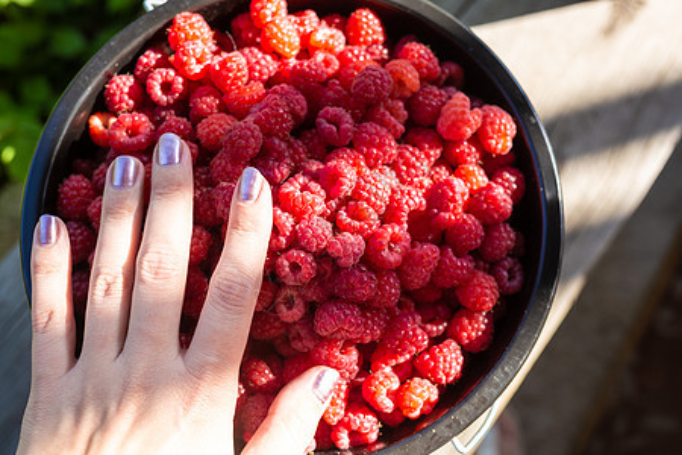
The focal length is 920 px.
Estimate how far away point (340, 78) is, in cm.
32.2
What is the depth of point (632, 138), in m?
0.388
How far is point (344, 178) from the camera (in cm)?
29.3
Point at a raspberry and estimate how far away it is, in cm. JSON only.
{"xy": [400, 342], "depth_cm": 29.8}
